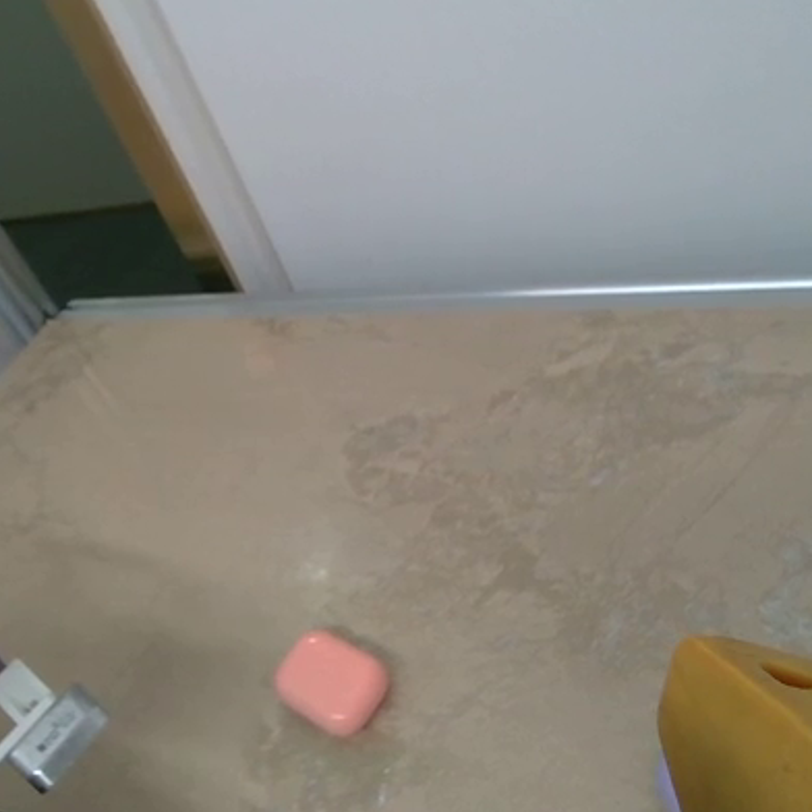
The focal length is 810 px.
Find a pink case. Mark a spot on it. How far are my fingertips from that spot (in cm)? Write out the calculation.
Where the fingertips would meet: pixel (318, 690), depth ~ 9.4 cm
Pink case: pixel (328, 680), depth ~ 42.6 cm
Forward = object depth - fingertip depth = 42.6 - 9.4 = 33.2 cm
Right of the fingertips ~ 0.9 cm
Down from the fingertips ~ 12.1 cm
Distance = sqrt(forward**2 + right**2 + down**2) = sqrt(33.2**2 + 0.9**2 + 12.1**2) = 35.3 cm
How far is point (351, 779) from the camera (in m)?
0.403
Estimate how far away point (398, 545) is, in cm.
49.9
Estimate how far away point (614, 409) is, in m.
0.515
